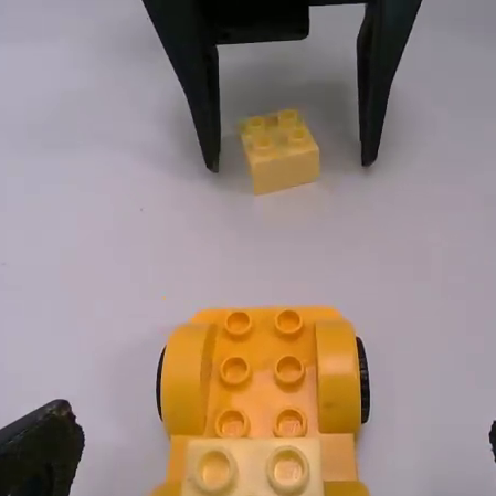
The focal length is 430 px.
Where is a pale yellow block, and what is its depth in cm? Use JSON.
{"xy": [243, 483], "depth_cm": 9.6}
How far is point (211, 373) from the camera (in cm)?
12.9
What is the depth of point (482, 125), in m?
0.23
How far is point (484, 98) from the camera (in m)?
0.24
